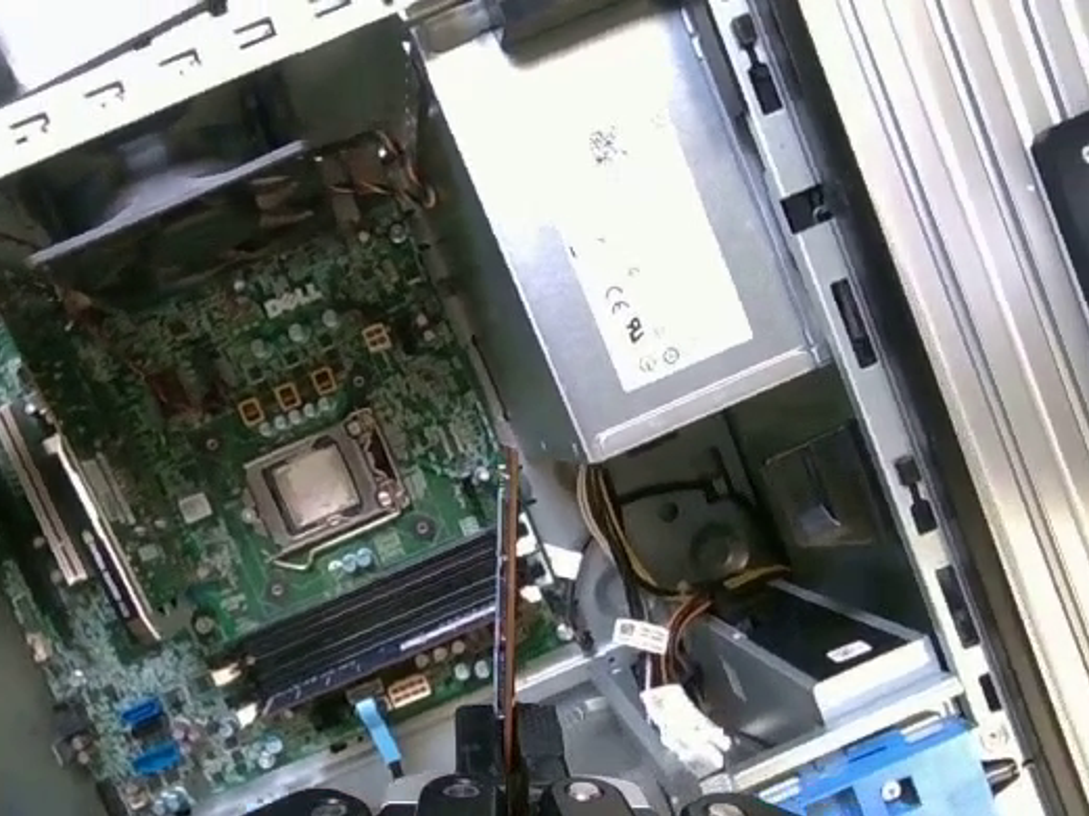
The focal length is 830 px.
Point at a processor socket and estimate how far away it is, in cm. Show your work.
Location: (325, 486)
Edge pixels: (261, 522), (392, 458)
Apparent size = sqrt((392 - 261)**2 + (522 - 458)**2) = 146 px
True size ~ 6.9 cm
Distance from the camera = focal length * true size / apparent size = 830 * 6.9 / 146 = 39.2 cm
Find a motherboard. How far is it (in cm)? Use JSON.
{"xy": [226, 486], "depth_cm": 39.0}
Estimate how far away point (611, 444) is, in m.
0.251
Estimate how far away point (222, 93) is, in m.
0.231
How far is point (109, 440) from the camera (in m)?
0.354
